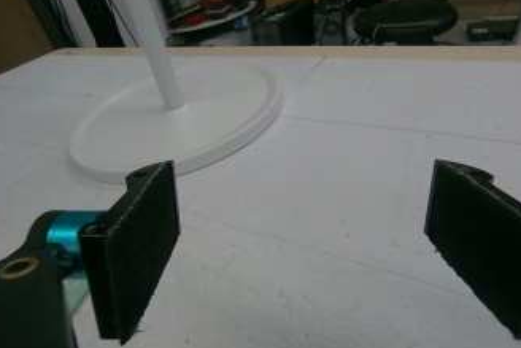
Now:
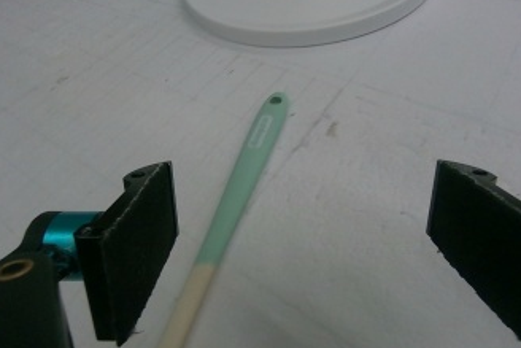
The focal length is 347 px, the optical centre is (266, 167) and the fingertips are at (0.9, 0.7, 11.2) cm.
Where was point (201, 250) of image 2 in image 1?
out of view
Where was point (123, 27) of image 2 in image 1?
[13, 176]
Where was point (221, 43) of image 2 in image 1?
[90, 184]
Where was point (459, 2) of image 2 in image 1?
[293, 128]
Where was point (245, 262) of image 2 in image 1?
out of view
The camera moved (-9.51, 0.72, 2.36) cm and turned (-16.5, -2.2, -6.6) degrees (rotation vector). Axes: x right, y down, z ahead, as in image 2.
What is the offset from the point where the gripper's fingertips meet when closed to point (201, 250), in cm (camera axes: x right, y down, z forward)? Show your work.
Match in image 1: out of view, so can't triangulate
Estimated depth ≈ 15.3 cm
Right of the camera = (x - centre x) × depth / focal length = (201 - 266) × 15.3 / 347 = -2.9 cm
Down from the camera = (y - centre y) × depth / focal length = (250 - 167) × 15.3 / 347 = 3.7 cm
From the fingertips = (right, down, depth) - fingertips = (-2.9, 3.7, 15.3) - (0.9, 0.7, 11.2) = (-3.8, 3.0, 4.1) cm
Between the fingers? no
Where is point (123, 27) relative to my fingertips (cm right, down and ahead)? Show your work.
Match in image 1: (13, 176)
Lens distortion: small
Corrected for the turn = (13, 176) rotated by (16.5, 2.2, 6.6) degrees = (28, 46)
Disparity in x = 28 - 123 = -95 px
Pixels from centre = 28 - 266 = -238 px
Depth = (focal length × move right - pixels from centre × move ahead) / disparity = (347 × (-9.51) - (-238) × 2.36) / (-95) = (-3299.97 - (-561.68)) / (-95) = -2738.29 / (-95) = 28.8 cm
Right of the camera ≈ -12.0 cm
Down from the camera ≈ -11.7 cm
From the fingertips = (right, down, depth) - fingertips = (-12.0, -11.7, 28.8) - (0.9, 0.7, 11.2) = (-12.9, -12.4, 17.6) cm
Between the fingers? no
